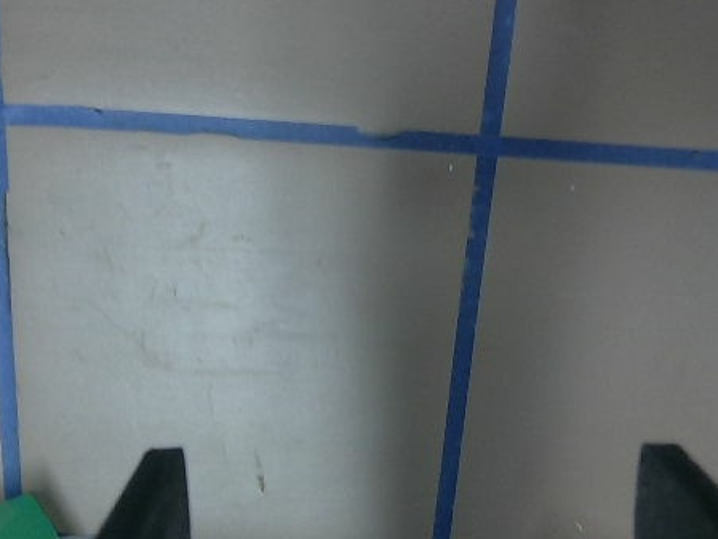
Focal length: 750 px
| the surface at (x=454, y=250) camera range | 38 cm |
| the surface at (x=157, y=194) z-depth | 37 cm |
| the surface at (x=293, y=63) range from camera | 36 cm |
